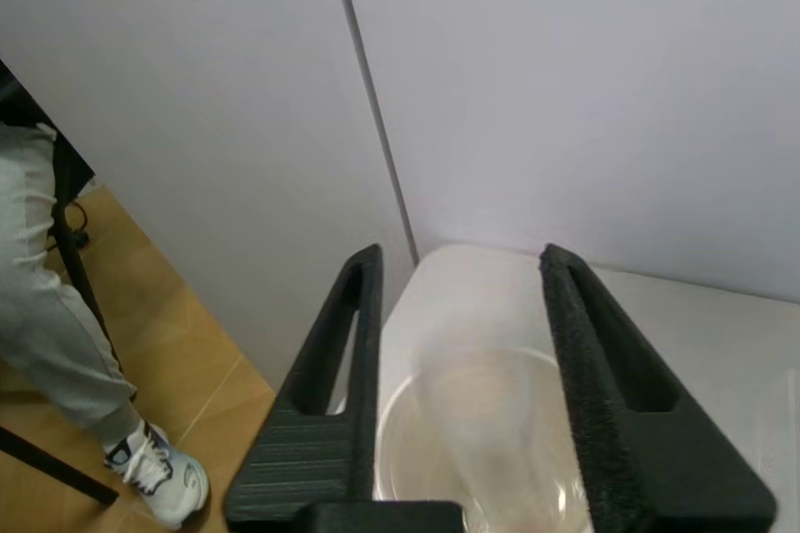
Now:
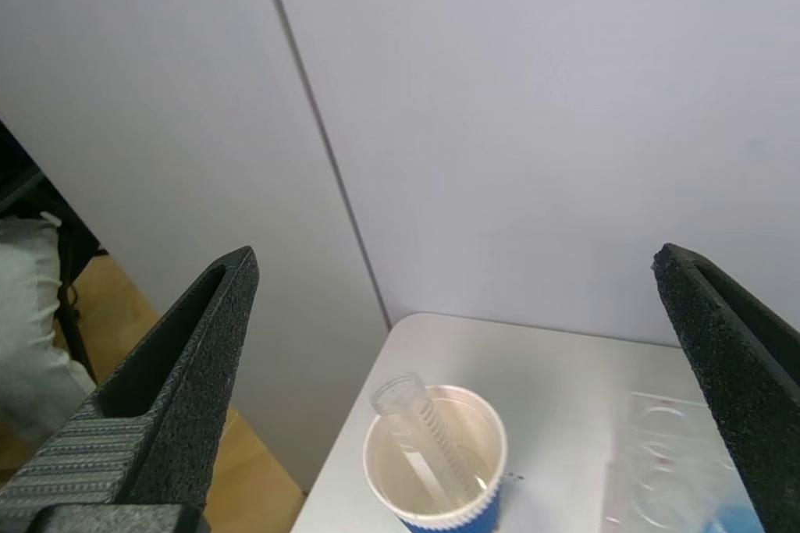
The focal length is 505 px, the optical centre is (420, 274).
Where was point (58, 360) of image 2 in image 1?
[47, 283]
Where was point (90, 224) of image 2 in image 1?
[57, 118]
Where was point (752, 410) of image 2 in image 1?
on the gripper
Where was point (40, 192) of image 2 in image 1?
[30, 98]
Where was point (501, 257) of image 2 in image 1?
[587, 163]
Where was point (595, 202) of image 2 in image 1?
[766, 66]
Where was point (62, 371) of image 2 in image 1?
[52, 295]
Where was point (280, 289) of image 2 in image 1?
[282, 207]
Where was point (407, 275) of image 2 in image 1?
[447, 188]
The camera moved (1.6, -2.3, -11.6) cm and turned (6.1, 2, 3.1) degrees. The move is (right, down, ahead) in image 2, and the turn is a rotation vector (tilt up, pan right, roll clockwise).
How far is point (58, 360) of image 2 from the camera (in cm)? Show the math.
Same point in image 1: (47, 283)
Lens distortion: small
Without the rotation = (47, 283) rotated by (-6.1, -2, -3.1) degrees = (18, 360)
Parallax in x = 18 - 58 = -40 px
Pixels from centre = 18 - 420 = -402 px
Depth = (focal length × move right - pixels from centre × move ahead) / parallax = (505 × 1.6 - (-402) × (-11.6)) / (-40) = (808 - 4663.2) / (-40) = -3855.2 / (-40) = 96.4 cm
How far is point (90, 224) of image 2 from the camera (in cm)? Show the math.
Same point in image 1: (57, 118)
Lens distortion: small
Without the rotation = (57, 118) rotated by (-6.1, -2, -3.1) degrees = (33, 192)
Parallax in x = 33 - 90 = -57 px
Pixels from centre = 33 - 420 = -387 px
Depth = (focal length × move right - pixels from centre × move ahead) / parallax = (505 × 1.6 - (-387) × (-11.6)) / (-57) = (808 - 4489.2) / (-57) = -3681.2 / (-57) = 64.6 cm
